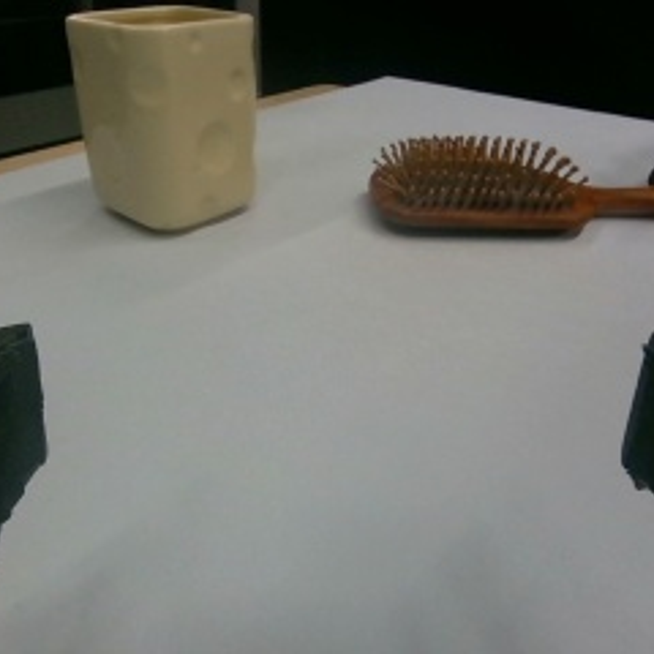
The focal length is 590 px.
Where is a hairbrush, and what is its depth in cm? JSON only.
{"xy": [453, 183], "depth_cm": 33.8}
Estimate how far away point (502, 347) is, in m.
0.255
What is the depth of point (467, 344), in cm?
25.6
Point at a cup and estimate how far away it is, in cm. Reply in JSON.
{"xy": [164, 55], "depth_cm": 29.0}
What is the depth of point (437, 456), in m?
0.202
